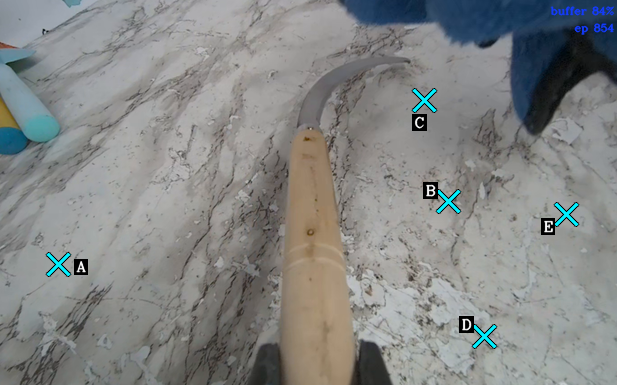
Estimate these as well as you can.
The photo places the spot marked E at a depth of 19 cm.
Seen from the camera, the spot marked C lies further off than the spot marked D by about 9 cm.
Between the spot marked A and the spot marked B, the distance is 26 cm.
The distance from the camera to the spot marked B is 20 cm.
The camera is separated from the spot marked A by 20 cm.
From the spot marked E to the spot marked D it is 10 cm.
